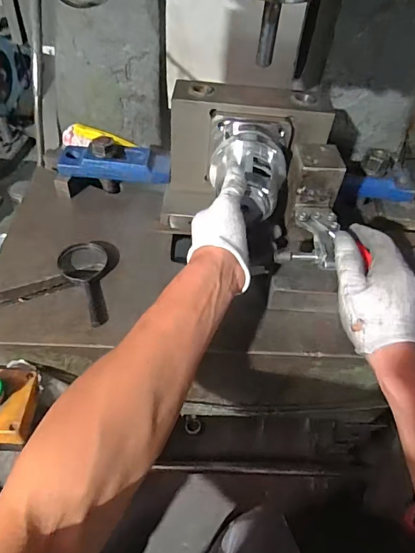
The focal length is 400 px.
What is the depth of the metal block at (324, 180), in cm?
46.1
